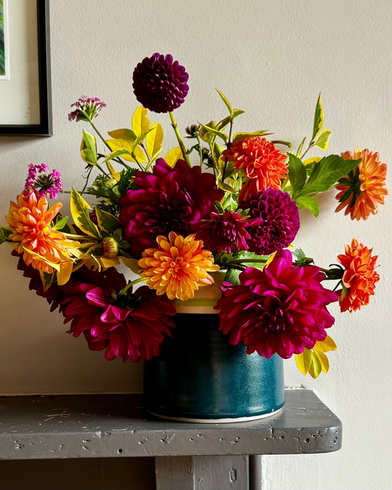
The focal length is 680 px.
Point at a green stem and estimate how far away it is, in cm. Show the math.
Location: (179, 139)
Edge pixels: (170, 112), (190, 166)
Size in pixels = √((190 − 170)² + (166 − 112)²) = 58 px
Physical size ≈ 6.5 cm
Distance = focal length × physical size ÷ size in pixels = 680 × 6.5 ÷ 58 = 76.2 cm
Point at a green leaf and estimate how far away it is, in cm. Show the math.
Location: (327, 174)
Edge pixels: (299, 193), (360, 159)
Size in pixels = √((360 − 299)² + (193 − 159)²) = 70 px
Physical size ≈ 7.6 cm
Distance = focal length × physical size ÷ size in pixels = 680 × 7.6 ÷ 70 = 73.8 cm
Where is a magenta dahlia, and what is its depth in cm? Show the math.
Location: (276, 307)
Edge pixels: (219, 318), (337, 297)
Size in pixels = √((337 − 219)² + (318 − 297)²) = 120 px
Physical size ≈ 12.1 cm
Distance = focal length × physical size ÷ size in pixels = 680 × 12.1 ÷ 120 = 68.6 cm
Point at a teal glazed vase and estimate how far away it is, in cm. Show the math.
Location: (210, 370)
Edge pixels: (165, 341), (275, 413)
Size in pixels = √((275 − 165)² + (413 − 341)²) = 131 px
Physical size ≈ 14.6 cm
Distance = focal length × physical size ÷ size in pixels = 680 × 14.6 ÷ 131 = 75.8 cm
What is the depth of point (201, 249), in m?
0.689
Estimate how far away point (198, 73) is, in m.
0.951
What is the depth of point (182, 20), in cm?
95.1
